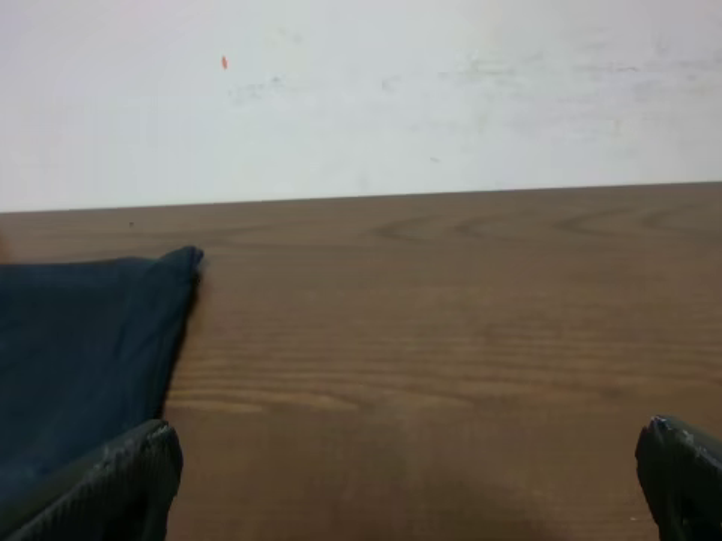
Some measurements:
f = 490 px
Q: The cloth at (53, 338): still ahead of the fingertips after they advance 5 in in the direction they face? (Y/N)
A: Y.
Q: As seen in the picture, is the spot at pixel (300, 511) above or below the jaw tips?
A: Below.
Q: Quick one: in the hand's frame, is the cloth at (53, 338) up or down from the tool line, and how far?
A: Down: 5.4 in.
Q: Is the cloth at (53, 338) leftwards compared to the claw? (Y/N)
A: Y.
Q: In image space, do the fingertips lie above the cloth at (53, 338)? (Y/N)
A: N.
